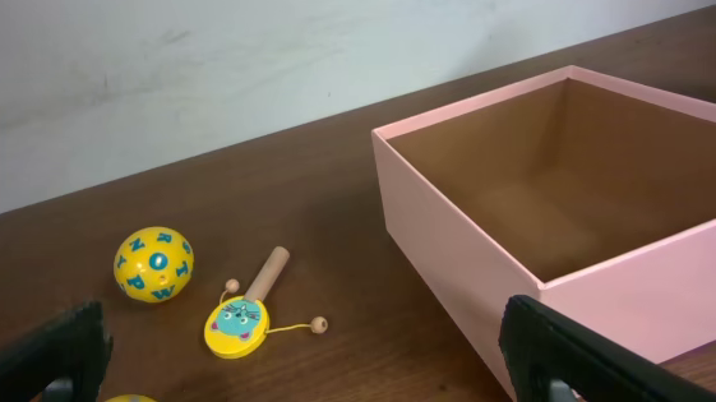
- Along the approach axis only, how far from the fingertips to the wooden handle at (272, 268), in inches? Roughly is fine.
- To be level with the wooden handle at (272, 268), the gripper must still advance 8 in.
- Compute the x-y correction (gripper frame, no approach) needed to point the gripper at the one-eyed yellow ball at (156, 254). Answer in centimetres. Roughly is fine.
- To line the gripper up with the one-eyed yellow ball at (156, 254) in its own frame, it should move 12 cm to the left and 13 cm down.
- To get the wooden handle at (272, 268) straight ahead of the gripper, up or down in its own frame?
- To aim directly at the wooden handle at (272, 268), the end effector must shift, in its own frame, down.
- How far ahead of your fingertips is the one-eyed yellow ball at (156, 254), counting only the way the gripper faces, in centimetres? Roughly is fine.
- The one-eyed yellow ball at (156, 254) lies ahead of the gripper tips, along the gripper axis, by 20 cm.
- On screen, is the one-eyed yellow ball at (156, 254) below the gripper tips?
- No.
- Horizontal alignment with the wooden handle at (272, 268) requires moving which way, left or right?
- To grasp the wooden handle at (272, 268), the jaws have to slide left.
